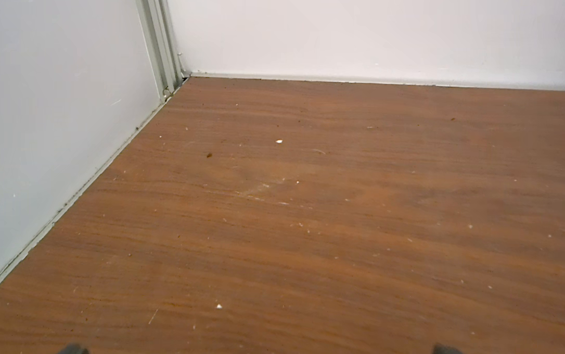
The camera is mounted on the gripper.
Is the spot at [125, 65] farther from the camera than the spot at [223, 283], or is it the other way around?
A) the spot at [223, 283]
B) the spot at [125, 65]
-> B
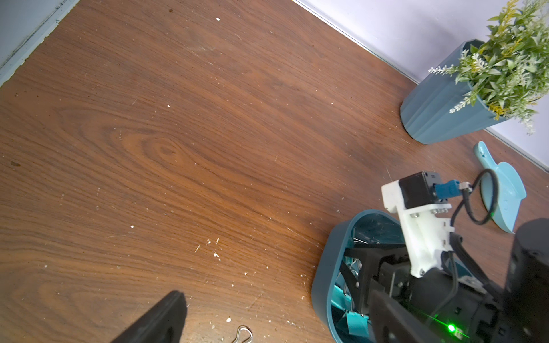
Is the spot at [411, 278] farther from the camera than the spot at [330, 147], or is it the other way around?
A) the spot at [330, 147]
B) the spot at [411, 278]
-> A
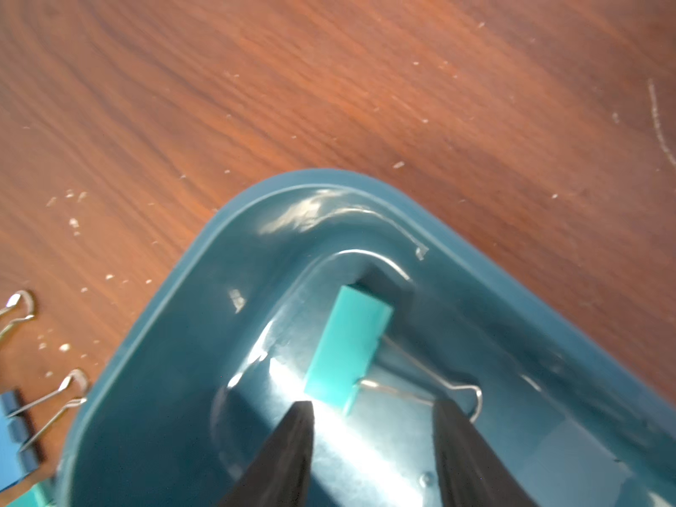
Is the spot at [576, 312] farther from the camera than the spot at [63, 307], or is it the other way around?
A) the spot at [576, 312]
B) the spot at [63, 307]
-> B
